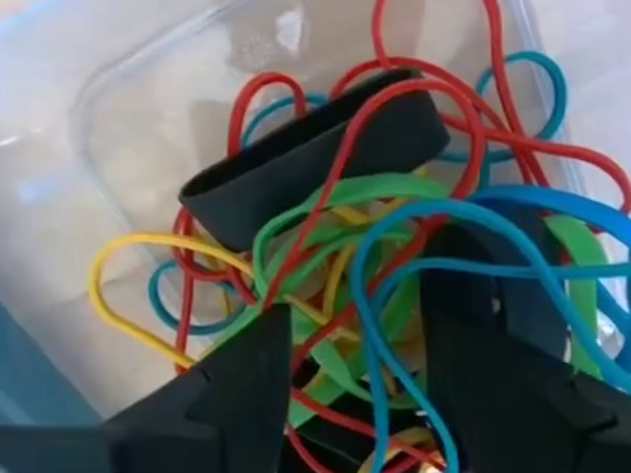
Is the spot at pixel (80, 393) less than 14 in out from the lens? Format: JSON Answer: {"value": true}
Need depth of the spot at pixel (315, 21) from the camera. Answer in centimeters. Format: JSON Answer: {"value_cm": 11.7}
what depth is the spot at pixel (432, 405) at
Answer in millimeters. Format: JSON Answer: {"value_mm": 109}
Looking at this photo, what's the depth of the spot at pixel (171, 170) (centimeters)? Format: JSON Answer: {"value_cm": 13.5}
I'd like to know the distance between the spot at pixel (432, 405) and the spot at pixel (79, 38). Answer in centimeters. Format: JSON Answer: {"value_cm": 12.3}
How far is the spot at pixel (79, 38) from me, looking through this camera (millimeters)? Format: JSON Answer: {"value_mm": 122}
